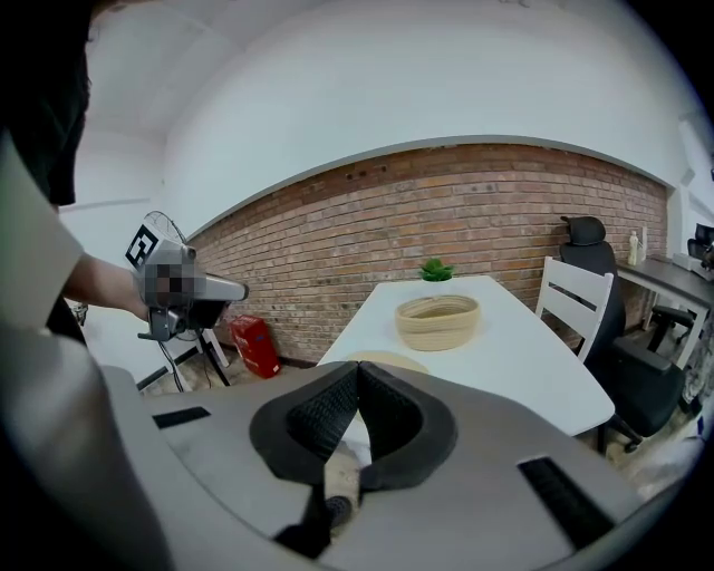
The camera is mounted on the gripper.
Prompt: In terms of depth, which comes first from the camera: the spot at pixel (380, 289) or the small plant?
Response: small plant

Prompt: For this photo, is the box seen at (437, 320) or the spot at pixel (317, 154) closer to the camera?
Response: box seen at (437, 320)

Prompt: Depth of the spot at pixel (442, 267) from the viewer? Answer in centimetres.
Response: 58

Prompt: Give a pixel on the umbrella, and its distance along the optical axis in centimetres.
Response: Not in this picture.

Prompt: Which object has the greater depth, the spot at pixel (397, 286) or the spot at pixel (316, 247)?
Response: spot at pixel (316, 247)

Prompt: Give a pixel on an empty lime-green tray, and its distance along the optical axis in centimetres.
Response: Empty lime-green tray not found.

